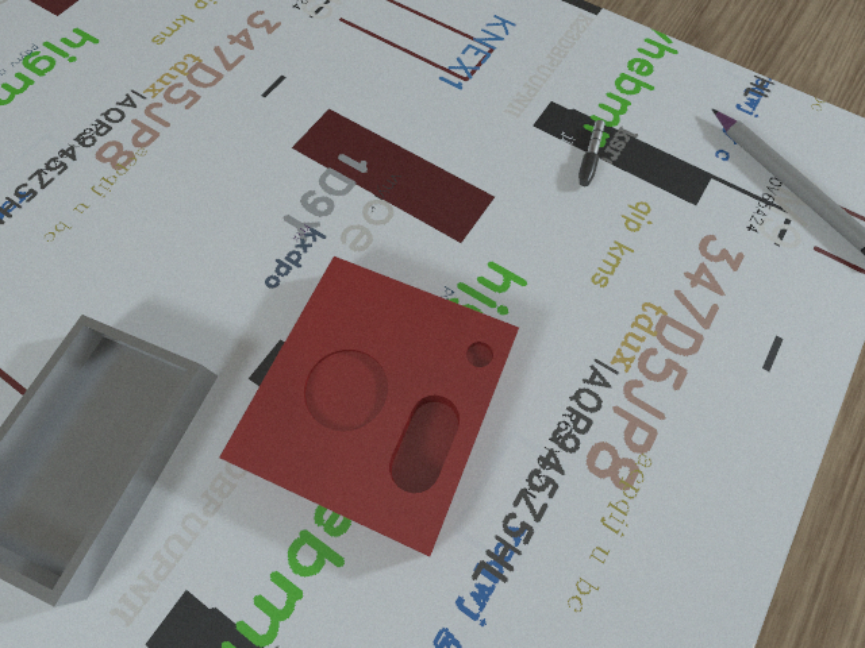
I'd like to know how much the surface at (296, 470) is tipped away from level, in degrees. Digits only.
0

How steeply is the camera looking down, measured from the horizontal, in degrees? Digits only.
68

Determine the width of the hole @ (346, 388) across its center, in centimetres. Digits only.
4

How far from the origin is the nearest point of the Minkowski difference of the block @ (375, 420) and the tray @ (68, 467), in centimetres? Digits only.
3

